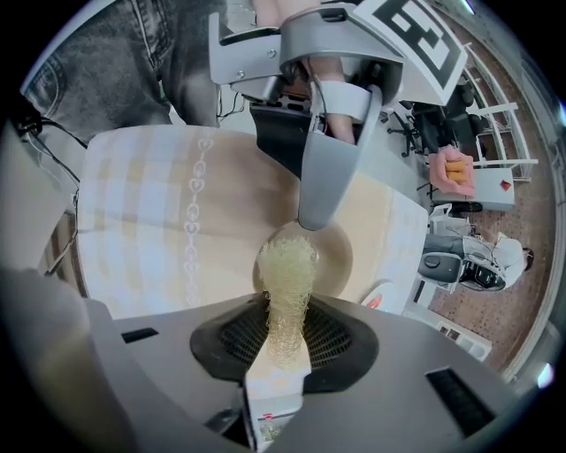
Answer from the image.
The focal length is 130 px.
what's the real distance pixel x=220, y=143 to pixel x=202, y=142 0.023 m
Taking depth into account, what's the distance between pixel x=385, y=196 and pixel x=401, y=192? 1.817 m
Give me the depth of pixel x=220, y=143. 0.138 m
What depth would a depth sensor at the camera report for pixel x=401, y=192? 1.402 m
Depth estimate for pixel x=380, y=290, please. 0.238 m
